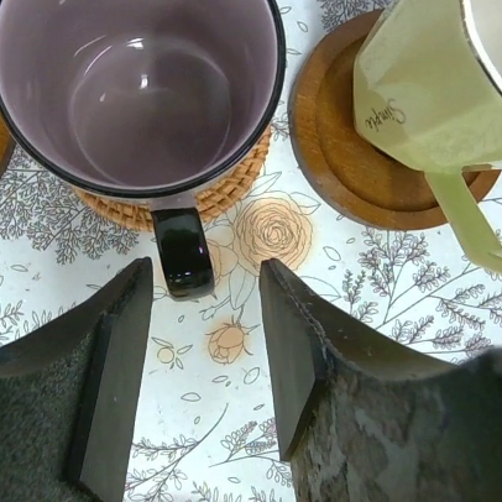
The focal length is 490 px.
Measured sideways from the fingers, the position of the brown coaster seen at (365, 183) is 0.075 meters right.
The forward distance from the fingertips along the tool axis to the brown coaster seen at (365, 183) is 0.077 meters.
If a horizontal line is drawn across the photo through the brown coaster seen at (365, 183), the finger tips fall below it.
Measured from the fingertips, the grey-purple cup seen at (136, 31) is 0.094 meters away.
